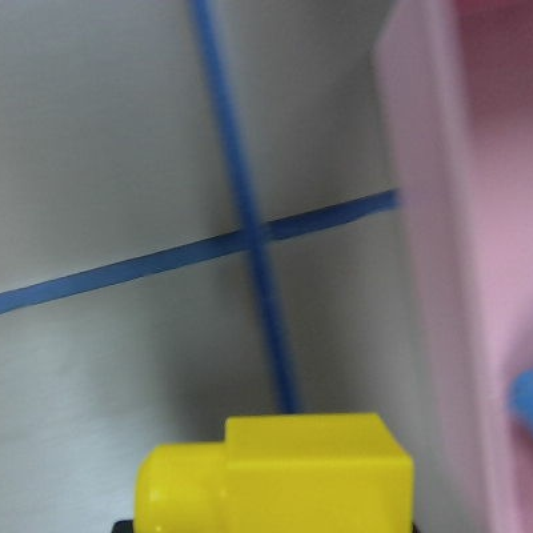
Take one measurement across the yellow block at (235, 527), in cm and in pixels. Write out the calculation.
Actual size ~ 5.9 cm
Opposite edges: (136, 527), (409, 527)
Size in the image = 409 - 136 = 273 px
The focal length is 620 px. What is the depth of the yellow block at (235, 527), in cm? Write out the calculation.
Depth = focal length * actual size / size in the image = 620 * 5.9 / 273 = 13.4 cm
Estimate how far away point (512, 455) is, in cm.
31.2
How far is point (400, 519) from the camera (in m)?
0.129
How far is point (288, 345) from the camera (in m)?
0.309
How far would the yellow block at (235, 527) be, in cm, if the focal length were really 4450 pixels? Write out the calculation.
Depth = focal length * actual size / size in the image = 4450 * 5.9 / 273 = 96.2 cm
